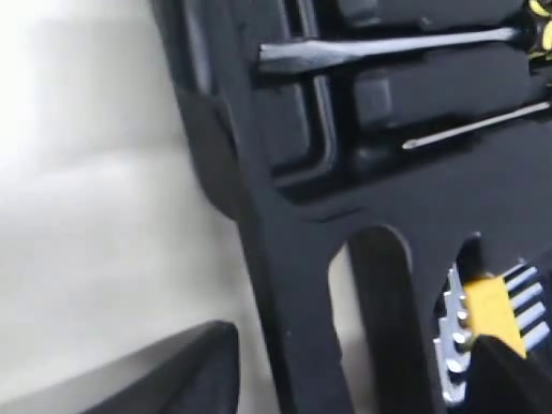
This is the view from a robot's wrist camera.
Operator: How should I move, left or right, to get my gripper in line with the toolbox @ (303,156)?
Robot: left
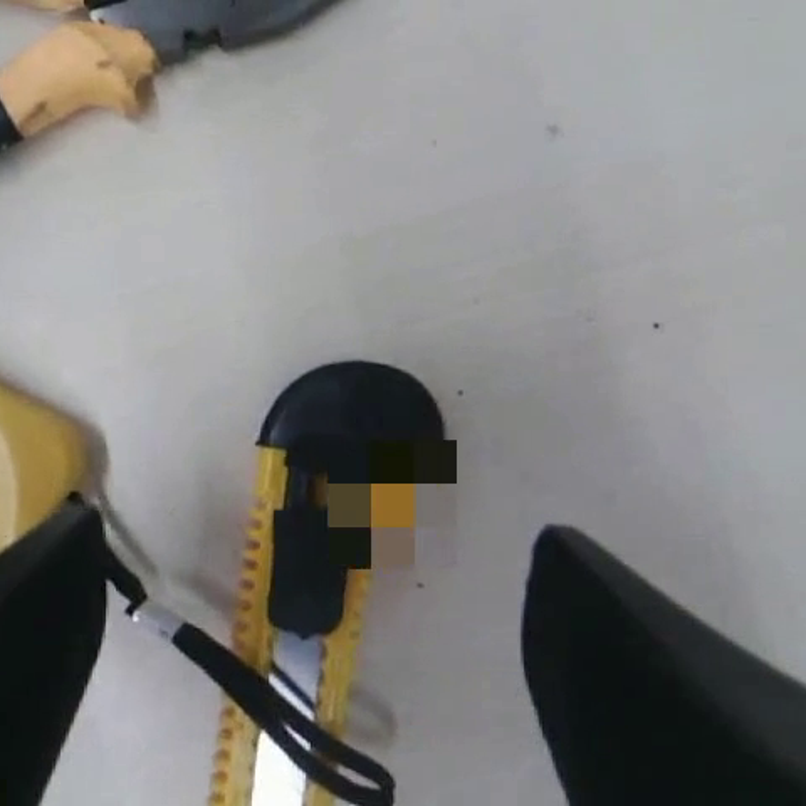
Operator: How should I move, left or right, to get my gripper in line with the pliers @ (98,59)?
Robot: left
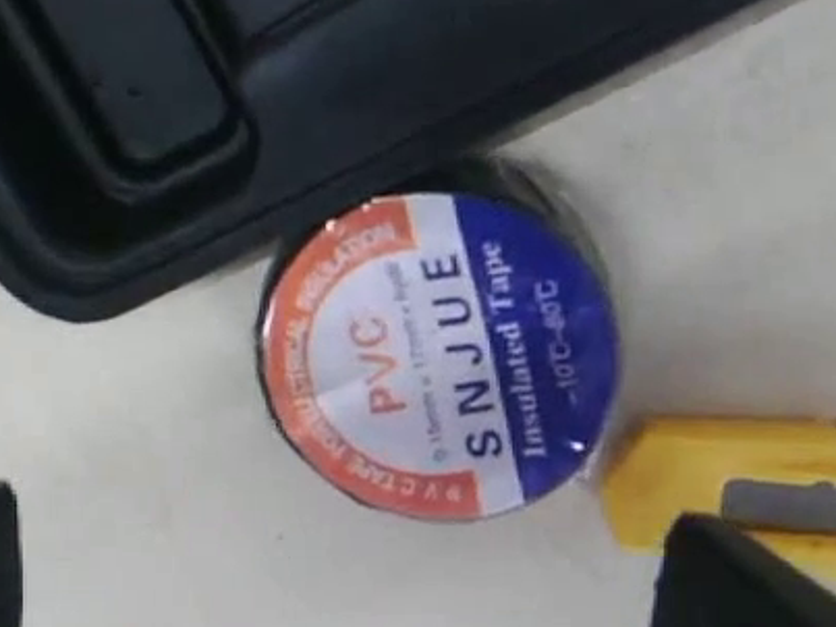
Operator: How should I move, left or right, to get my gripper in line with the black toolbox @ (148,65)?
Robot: left
